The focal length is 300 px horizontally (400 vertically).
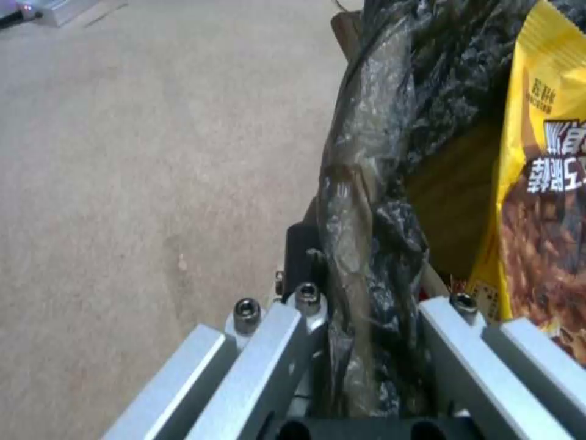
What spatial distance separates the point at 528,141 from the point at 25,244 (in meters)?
0.68

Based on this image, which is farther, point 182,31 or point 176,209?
point 182,31

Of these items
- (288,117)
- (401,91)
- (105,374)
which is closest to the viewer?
(401,91)

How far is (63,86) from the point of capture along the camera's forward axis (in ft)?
2.66

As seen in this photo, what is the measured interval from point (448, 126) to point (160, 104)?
0.80 metres

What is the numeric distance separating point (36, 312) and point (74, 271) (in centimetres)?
6.5

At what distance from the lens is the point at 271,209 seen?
1.934ft

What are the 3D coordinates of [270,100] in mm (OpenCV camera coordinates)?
(-56, -259, 843)

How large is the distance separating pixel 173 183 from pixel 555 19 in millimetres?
611

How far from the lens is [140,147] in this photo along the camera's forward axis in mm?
682

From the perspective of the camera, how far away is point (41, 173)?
0.62 m

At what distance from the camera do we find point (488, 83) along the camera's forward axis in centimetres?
13.1

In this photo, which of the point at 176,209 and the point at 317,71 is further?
the point at 317,71

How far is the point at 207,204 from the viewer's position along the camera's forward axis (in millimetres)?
590

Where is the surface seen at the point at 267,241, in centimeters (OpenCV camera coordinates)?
(-4.3, 2.4, 54.2)

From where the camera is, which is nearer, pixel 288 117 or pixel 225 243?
pixel 225 243

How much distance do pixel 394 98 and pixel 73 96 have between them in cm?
93.4

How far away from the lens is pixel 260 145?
2.341 ft

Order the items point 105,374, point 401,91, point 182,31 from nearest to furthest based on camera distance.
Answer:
point 401,91 → point 105,374 → point 182,31

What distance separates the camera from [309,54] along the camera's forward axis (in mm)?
1042

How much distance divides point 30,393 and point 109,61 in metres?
0.78

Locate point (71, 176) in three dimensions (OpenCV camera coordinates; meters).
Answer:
(-0.450, -0.072, 0.615)

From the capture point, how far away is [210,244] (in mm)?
533
